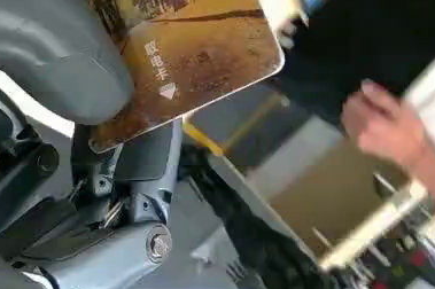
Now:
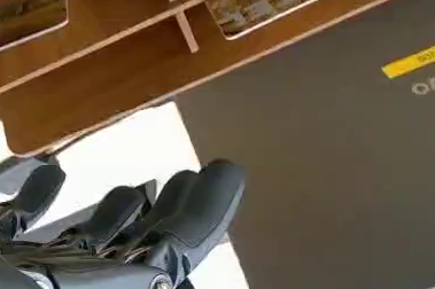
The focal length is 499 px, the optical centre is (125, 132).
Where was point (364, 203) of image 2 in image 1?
out of view
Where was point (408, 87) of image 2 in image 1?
out of view
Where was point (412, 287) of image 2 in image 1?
out of view
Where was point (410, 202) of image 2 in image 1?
out of view
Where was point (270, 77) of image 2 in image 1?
out of view
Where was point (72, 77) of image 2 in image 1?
out of view
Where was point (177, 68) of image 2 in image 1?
out of view
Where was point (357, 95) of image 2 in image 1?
out of view
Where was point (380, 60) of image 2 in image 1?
out of view
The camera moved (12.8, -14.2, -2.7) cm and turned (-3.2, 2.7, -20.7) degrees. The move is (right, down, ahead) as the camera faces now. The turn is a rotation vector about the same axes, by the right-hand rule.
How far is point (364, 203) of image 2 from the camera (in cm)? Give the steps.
In image 1: out of view, so can't triangulate
Depth by eye ≈ 29.0 cm
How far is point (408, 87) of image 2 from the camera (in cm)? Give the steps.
In image 1: out of view, so can't triangulate
Depth by eye ≈ 32.9 cm
